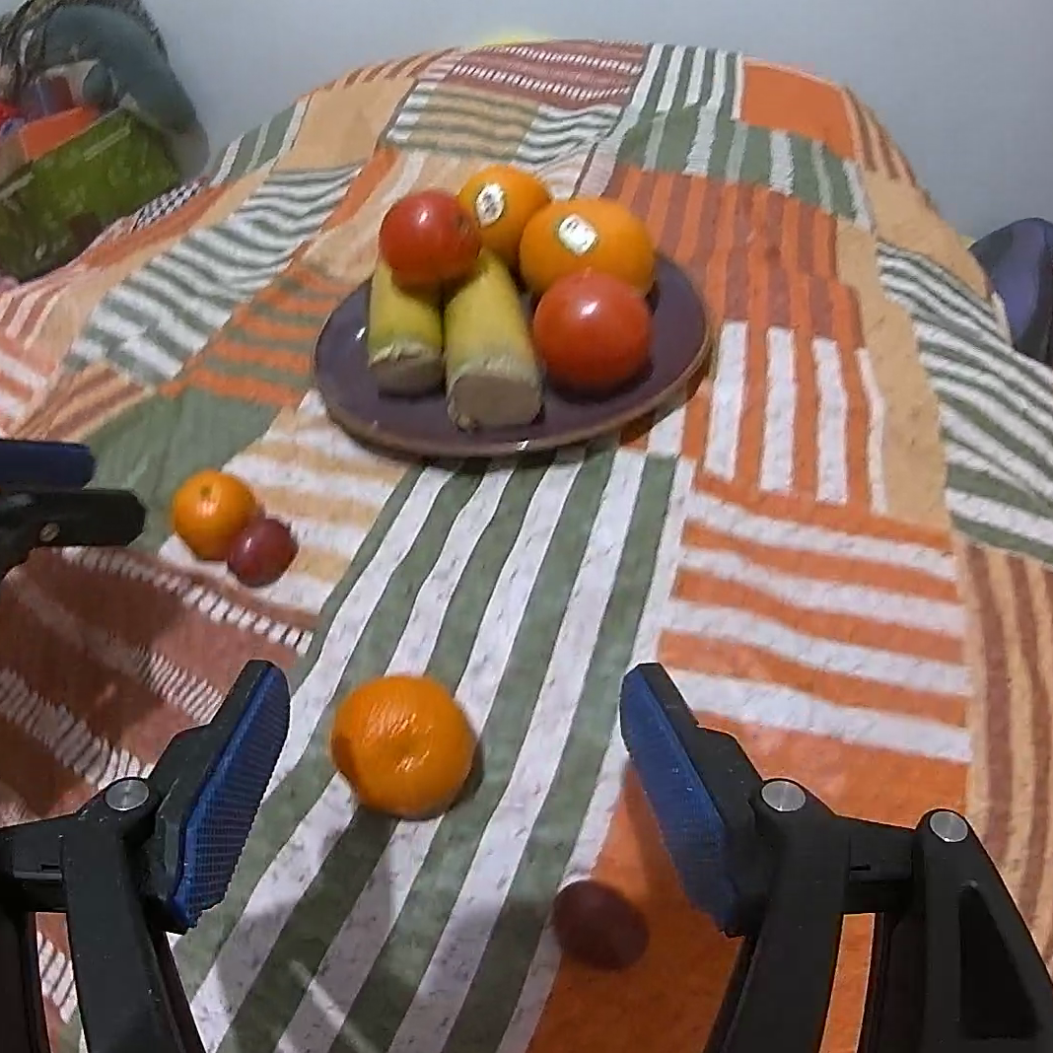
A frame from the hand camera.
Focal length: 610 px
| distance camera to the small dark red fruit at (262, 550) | 21.5cm |
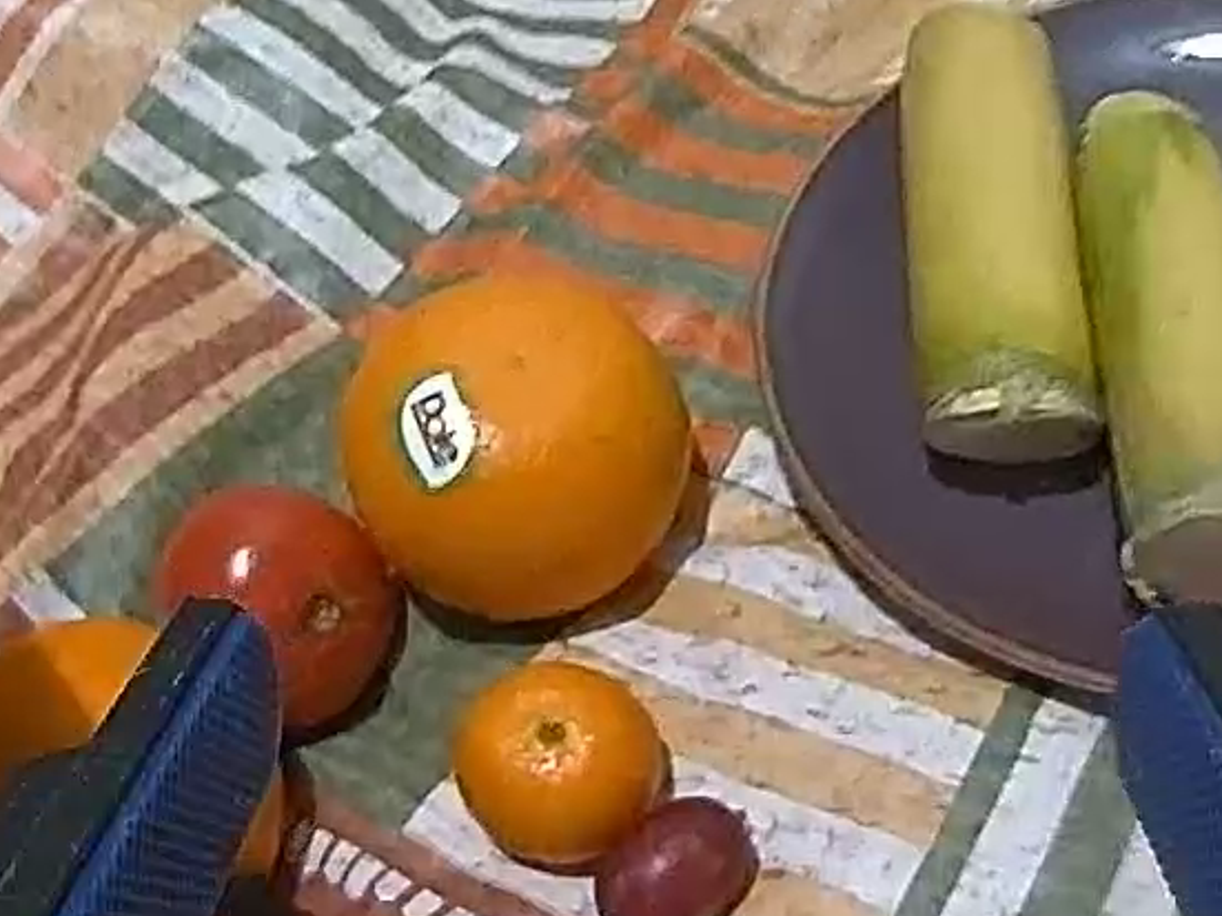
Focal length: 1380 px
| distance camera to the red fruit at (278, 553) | 24.7cm |
